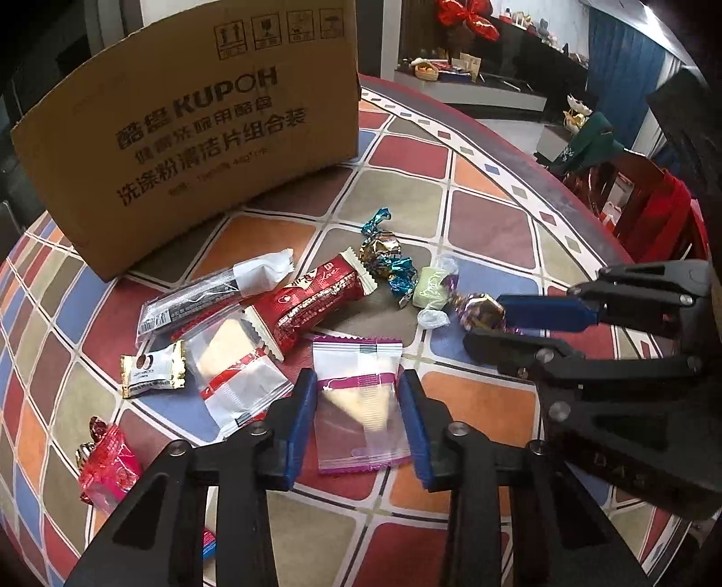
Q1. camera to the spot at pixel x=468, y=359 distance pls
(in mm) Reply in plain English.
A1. I'd say 131 mm.

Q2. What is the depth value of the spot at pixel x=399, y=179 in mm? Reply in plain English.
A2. About 205 mm.

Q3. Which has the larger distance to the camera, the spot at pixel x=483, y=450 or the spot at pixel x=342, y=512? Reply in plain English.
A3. The spot at pixel x=342, y=512 is more distant.

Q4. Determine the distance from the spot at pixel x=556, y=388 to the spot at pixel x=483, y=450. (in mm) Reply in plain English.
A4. Approximately 34 mm.

